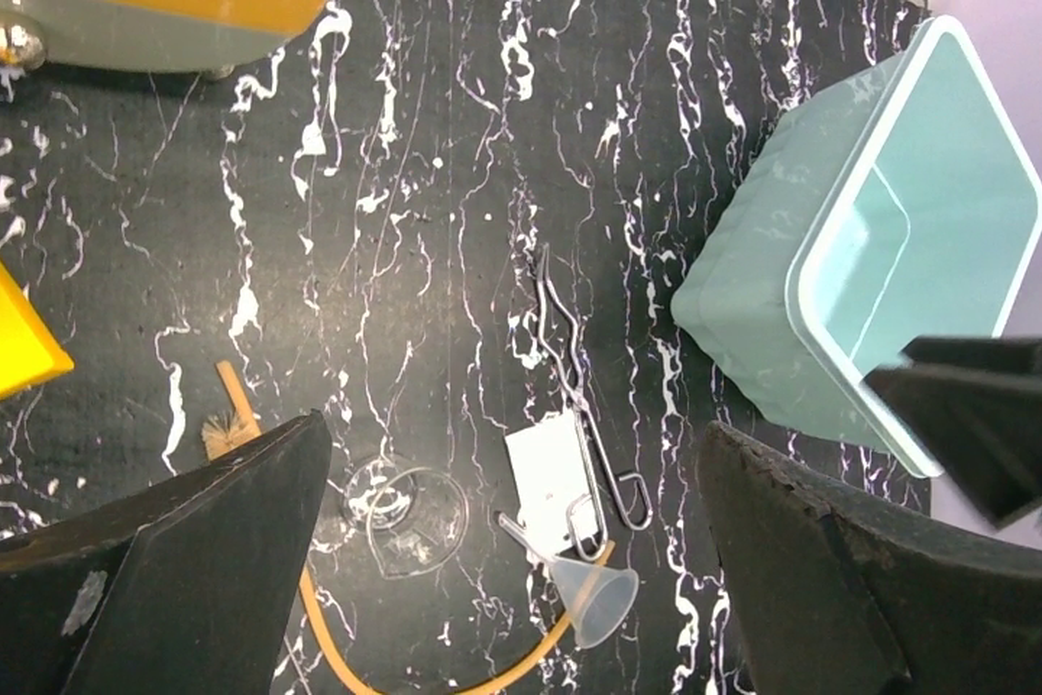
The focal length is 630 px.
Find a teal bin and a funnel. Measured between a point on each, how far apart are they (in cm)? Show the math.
Teal bin: at (869, 249), depth ≈ 61.9 cm
Funnel: at (595, 587), depth ≈ 43.6 cm
Offset in the image plane ≈ 39.8 cm
Depth offset = 61.9 − 43.6 = 18.3 cm
Total distance = √(offset in the image plane² + depth offset²) = √(39.8² + 18.3²) = 43.8 cm
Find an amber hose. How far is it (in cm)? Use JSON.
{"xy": [523, 666], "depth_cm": 44.1}
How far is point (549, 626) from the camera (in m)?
0.46
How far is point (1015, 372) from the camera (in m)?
0.29
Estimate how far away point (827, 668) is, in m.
0.09
